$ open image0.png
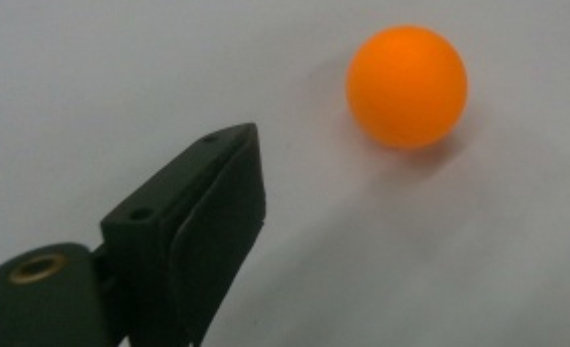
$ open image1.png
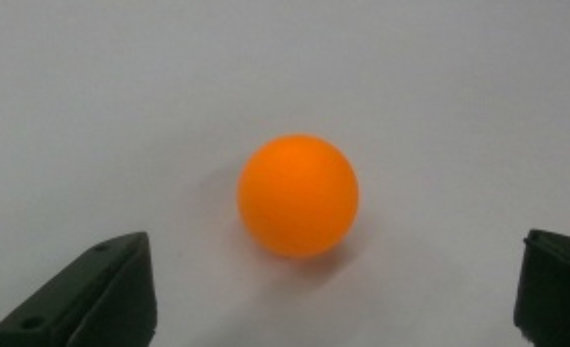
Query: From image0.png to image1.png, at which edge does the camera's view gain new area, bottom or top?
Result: top
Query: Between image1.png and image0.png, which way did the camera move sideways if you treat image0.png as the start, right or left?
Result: right
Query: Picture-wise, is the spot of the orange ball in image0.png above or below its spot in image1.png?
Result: above
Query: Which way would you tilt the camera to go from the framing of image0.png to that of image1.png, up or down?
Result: up
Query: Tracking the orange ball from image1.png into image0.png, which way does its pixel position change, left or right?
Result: right
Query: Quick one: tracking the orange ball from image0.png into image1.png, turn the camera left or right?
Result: left
